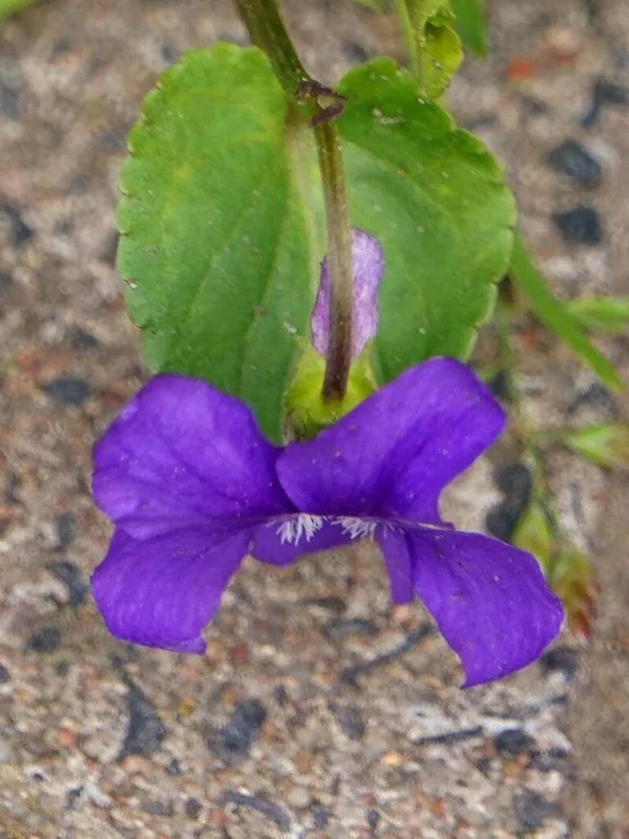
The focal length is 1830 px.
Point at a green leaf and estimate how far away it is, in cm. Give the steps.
Location: (221, 229)
Endpoints: (208, 50), (275, 440)
Apparent size = sqrt((275 - 208)^2 + (440 - 50)^2) = 396 px
Actual size: about 2.0 cm
Distance from the camera = focal length * actual size / apparent size = 1830 * 2.0 / 396 = 9.2 cm
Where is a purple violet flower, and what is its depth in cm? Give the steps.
Location: (310, 505)
Endpoints: (96, 489), (531, 556)
Apparent size = sqrt((531 - 96)^2 + (556 - 489)^2) = 440 px
Actual size: about 1.9 cm
Distance from the camera = focal length * actual size / apparent size = 1830 * 1.9 / 440 = 7.9 cm
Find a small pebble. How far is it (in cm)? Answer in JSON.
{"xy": [141, 726], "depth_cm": 10.2}
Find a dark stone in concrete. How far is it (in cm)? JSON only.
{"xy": [239, 731], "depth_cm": 10.3}
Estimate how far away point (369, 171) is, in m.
0.094
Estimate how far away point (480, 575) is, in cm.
7.9
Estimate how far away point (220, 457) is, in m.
0.079
